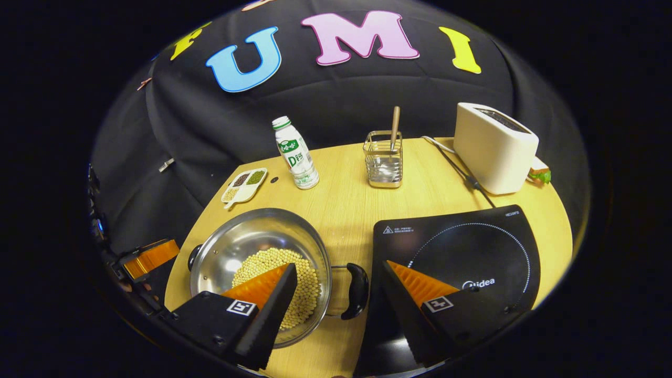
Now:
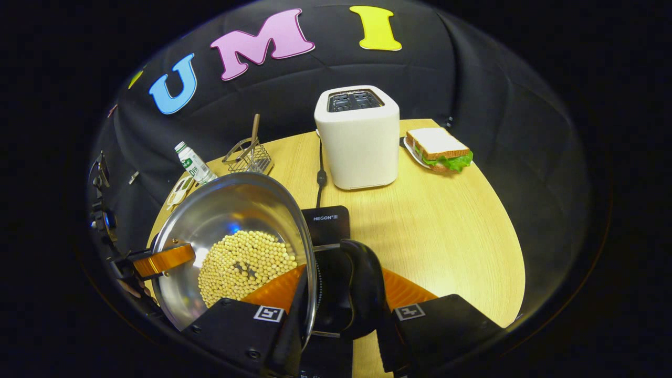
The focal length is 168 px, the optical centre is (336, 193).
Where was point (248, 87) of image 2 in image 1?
[346, 79]
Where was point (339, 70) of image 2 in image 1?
[438, 83]
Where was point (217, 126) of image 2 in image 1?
[298, 117]
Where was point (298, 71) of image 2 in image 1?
[403, 74]
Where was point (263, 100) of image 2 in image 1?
[363, 96]
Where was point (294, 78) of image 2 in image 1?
[398, 81]
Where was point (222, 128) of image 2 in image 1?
[305, 119]
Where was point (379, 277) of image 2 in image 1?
on the gripper
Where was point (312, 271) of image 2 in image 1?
on the gripper
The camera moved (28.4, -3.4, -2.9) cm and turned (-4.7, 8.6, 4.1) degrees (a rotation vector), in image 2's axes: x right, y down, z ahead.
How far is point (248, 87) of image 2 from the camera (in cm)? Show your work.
Match in image 1: (346, 79)
Lens distortion: too large to triangulate
Depth ≈ 46.8 cm
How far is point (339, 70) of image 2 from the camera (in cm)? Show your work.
Match in image 1: (438, 83)
Lens distortion: too large to triangulate
Depth ≈ 46.4 cm
